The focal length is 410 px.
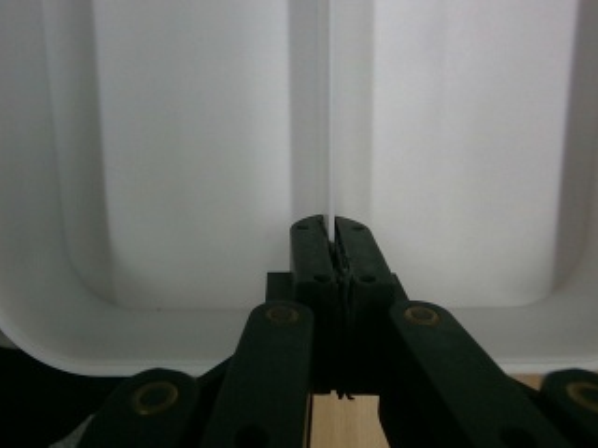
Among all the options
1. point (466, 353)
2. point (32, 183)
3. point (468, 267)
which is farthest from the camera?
point (468, 267)

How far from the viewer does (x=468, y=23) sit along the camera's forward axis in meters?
0.176

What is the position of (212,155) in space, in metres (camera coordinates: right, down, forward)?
(-0.039, -0.031, 0.182)

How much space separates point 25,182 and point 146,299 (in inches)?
2.84

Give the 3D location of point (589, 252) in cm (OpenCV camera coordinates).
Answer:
(13.5, 1.4, 19.1)

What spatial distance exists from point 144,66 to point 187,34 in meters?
0.023

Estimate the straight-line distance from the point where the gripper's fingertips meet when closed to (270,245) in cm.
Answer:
7.9

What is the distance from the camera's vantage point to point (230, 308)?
0.630 feet

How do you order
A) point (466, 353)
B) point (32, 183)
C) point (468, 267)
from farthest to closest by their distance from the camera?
point (468, 267)
point (32, 183)
point (466, 353)

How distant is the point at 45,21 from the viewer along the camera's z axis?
0.560 feet

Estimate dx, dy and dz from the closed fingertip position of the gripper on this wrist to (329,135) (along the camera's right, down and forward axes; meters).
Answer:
(0.007, -0.046, 0.068)

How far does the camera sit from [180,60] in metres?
0.175

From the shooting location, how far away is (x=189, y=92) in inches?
6.97

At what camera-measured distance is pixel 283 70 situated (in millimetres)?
177

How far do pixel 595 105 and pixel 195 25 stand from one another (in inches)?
7.09

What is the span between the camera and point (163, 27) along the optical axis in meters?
0.172

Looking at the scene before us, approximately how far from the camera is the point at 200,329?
0.582 ft

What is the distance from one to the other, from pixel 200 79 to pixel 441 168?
0.376 feet

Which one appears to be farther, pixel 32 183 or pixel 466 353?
pixel 32 183

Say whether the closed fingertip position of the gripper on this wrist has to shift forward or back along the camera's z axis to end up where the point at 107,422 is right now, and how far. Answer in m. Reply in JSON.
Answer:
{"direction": "back", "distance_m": 0.061}

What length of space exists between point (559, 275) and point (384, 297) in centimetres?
15.7

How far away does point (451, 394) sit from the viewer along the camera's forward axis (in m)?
0.056

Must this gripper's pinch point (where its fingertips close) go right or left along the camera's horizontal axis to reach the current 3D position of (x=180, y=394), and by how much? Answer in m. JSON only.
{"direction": "left", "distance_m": 0.023}

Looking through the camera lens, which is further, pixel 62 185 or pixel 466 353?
pixel 62 185

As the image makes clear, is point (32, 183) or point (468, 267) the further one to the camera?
point (468, 267)

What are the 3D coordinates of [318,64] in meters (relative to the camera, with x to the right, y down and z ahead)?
(0.008, -0.069, 0.176)

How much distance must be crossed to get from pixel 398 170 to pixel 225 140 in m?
0.079
